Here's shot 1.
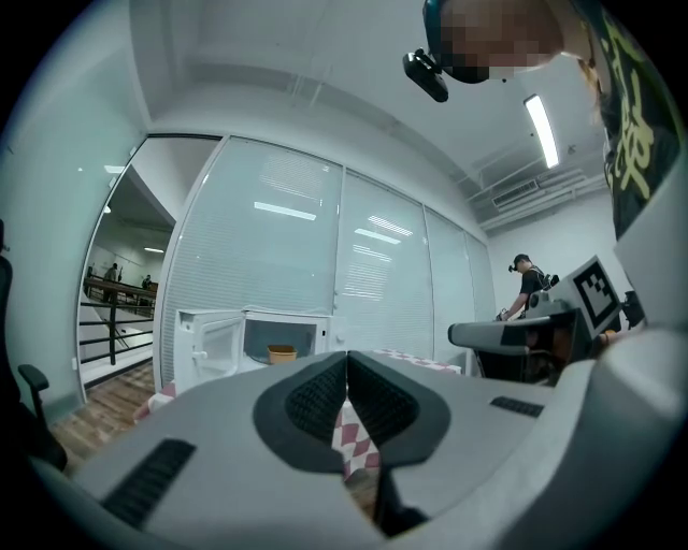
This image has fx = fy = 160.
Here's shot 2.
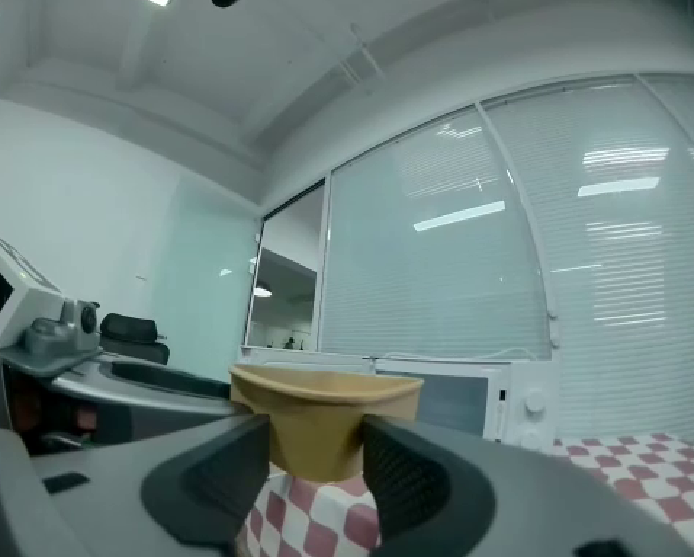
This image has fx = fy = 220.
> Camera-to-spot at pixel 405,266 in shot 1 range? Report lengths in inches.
58.4 inches
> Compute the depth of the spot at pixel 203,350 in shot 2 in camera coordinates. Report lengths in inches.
55.1 inches
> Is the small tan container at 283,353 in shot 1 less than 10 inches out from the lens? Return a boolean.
False
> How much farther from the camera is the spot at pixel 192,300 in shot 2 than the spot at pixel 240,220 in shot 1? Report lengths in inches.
19.8 inches
